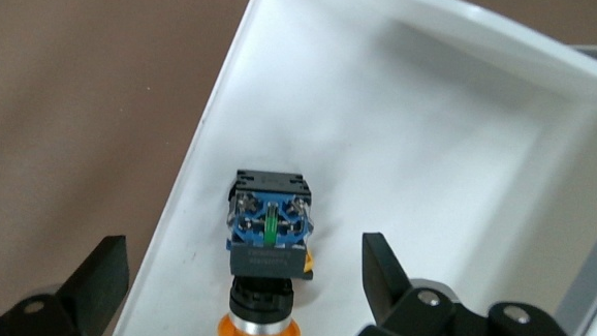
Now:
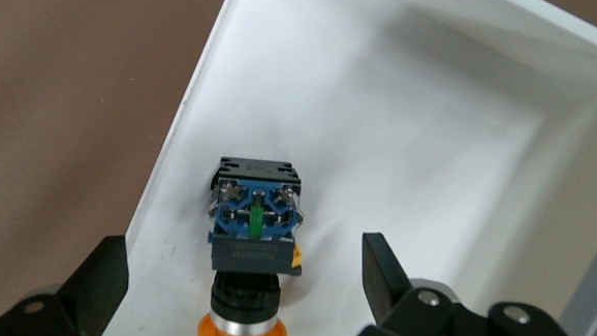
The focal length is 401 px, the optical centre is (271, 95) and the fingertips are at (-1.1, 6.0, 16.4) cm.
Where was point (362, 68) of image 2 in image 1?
[367, 85]
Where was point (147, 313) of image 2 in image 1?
[170, 314]
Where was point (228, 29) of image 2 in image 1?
[242, 52]
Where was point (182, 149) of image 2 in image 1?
[201, 163]
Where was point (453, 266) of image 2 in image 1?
[457, 267]
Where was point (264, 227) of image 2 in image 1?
[278, 236]
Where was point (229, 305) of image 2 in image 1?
[247, 307]
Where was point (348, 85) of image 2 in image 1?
[355, 101]
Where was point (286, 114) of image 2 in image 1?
[296, 129]
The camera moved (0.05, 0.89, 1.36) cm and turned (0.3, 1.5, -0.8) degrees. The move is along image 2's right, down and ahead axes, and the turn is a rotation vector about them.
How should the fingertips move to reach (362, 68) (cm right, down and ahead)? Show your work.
Same point in image 1: (367, 85)
Lens distortion: small
Corrected for the turn = (367, 85) rotated by (-0.3, -1.5, 0.8) degrees = (356, 88)
Parallax in y = 88 - 68 = 20 px
Pixels from centre = 88 - 95 = -7 px
Depth = (focal length * move down - pixels from centre * move ahead) / parallax = (401 * 0.89 - (-7) * 1.36) / 20 = (356.89 - (-9.52)) / 20 = 366.41 / 20 = 18.3 cm
Right of the camera = (x - centre x) * depth / focal length = (362 - 271) * 18.3 / 401 = 4.2 cm
Down from the camera = (y - centre y) * depth / focal length = (68 - 95) * 18.3 / 401 = -1.2 cm
Offset = (right, down, depth) - fingertips = (4.2, -1.2, 18.3) - (-1.1, 6.0, 16.4) = (5.3, -7.2, 1.9) cm
Is that point where the fingertips would close? no
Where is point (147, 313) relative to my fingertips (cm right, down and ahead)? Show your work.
Same point in image 1: (170, 314)
Lens distortion: small
Corrected for the turn = (170, 314) rotated by (-0.3, -1.5, 0.8) degrees = (155, 317)
Parallax in x = 155 - 147 = 8 px, too small to triangulate
Estimated depth ~ 18.9 cm
Right of the camera = (x - centre x) * depth / focal length = (147 - 271) * 18.9 / 401 = -5.8 cm
Down from the camera = (y - centre y) * depth / focal length = (313 - 95) * 18.9 / 401 = 10.3 cm
Offset = (right, down, depth) - fingertips = (-5.8, 10.3, 18.9) - (-1.1, 6.0, 16.4) = (-4.7, 4.3, 2.5) cm
Is that point where the fingertips would close? no
